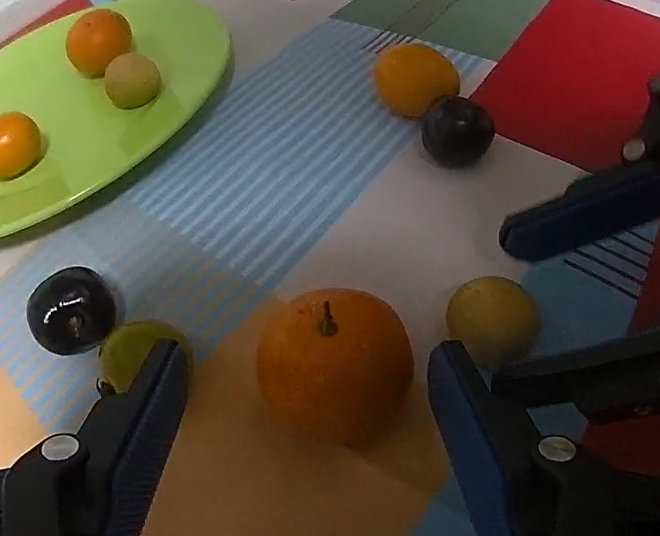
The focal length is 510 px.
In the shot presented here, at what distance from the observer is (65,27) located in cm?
29.3

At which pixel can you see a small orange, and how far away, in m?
(414, 78), 0.193 m

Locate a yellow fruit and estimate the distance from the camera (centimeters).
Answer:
(493,318), 12.9 centimeters

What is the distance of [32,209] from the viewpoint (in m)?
0.179

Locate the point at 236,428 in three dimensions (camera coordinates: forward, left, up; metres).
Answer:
(0.140, 0.026, -0.046)

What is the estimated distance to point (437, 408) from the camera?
112mm

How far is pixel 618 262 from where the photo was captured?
158mm

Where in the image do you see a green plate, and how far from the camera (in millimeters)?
[180, 87], 225 millimeters

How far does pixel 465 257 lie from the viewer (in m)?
0.167

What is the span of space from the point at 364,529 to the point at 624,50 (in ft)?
0.891

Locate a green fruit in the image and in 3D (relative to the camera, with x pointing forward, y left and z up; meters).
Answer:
(130, 349), at (0.133, 0.055, -0.023)

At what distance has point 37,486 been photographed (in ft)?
0.212

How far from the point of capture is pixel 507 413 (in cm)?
8.8

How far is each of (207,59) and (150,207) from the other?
0.289 ft

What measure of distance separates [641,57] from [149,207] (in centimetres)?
26.8

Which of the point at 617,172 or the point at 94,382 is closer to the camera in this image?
the point at 617,172

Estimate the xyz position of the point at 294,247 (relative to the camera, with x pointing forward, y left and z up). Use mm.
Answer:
(177, 12, 7)

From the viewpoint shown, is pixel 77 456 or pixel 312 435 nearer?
pixel 77 456

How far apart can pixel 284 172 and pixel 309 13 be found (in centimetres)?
14.5

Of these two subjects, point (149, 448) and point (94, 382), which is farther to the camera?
point (94, 382)

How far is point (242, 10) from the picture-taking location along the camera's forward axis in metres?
0.301
